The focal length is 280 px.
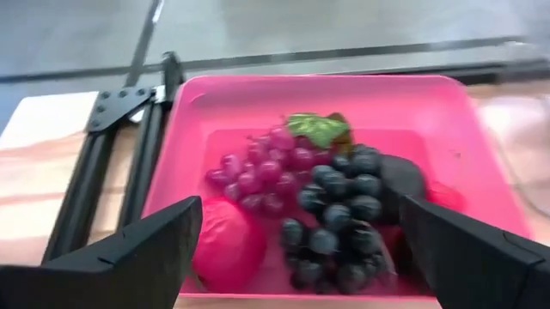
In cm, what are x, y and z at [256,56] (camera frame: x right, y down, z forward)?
(-12.6, -61.2, 168.2)

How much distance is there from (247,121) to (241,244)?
0.495 feet

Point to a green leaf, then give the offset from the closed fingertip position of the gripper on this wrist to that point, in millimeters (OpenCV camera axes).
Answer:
(317, 129), offset (24, -43, 129)

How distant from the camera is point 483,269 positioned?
7.0 centimetres

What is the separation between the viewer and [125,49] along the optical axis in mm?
1737

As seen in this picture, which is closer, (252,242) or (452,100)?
(252,242)

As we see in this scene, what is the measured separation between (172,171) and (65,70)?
191.5cm

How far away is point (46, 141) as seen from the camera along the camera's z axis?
30.8 centimetres

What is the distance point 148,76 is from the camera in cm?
159.7

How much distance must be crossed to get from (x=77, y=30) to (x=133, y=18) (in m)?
0.372

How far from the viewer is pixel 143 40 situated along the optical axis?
5.828ft

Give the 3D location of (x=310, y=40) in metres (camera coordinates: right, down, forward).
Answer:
(0.210, -0.738, 1.755)

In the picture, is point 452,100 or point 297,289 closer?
point 297,289

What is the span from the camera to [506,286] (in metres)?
0.064

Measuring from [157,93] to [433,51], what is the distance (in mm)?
1836

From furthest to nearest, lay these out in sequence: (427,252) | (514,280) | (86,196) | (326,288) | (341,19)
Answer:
1. (341,19)
2. (86,196)
3. (326,288)
4. (427,252)
5. (514,280)

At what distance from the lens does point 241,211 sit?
0.663ft

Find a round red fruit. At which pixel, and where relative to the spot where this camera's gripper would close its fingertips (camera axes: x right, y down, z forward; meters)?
(228, 245), offset (-0.043, 0.040, 0.079)

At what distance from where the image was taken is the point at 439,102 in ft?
0.871
